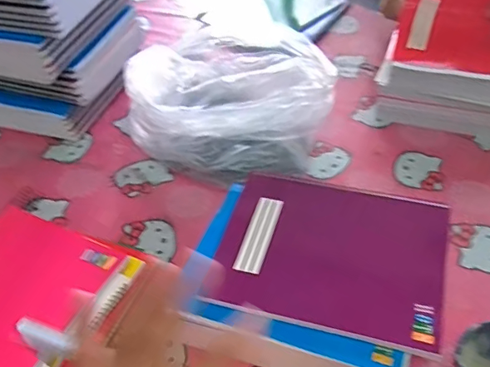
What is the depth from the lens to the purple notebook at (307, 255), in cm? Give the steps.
Edges: (196, 247), (444, 293)
Real span across the view: about 28.5 cm
Apparent span = sqrt((444 - 196)^2 + (293 - 247)^2) = 252 px
Focal length: about 480 px
Distance = focal length * real span / apparent span = 480 * 28.5 / 252 = 54.3 cm
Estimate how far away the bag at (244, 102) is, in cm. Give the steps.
Edges: (124, 84), (336, 84)
Real span across the view: about 32.5 cm
Apparent span = 336 - 124 = 212 px
Distance = focal length * real span / apparent span = 480 * 32.5 / 212 = 73.6 cm
